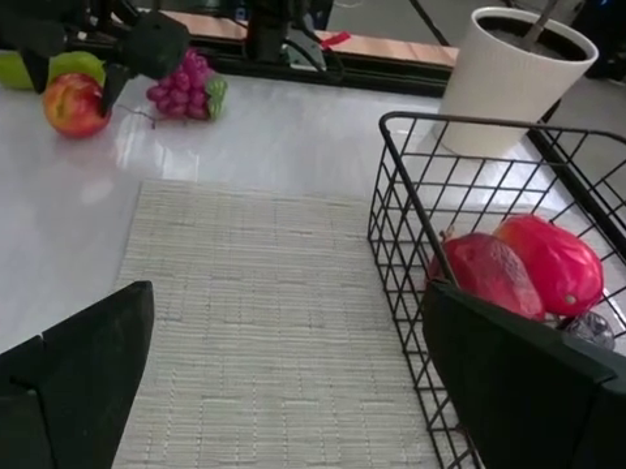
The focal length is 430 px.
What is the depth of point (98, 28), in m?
0.36
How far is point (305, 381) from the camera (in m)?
0.30
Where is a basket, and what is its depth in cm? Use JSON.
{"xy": [577, 176], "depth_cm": 49.0}
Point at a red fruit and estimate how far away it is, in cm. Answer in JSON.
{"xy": [562, 262], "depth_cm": 31.7}
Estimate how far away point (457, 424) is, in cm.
29.0
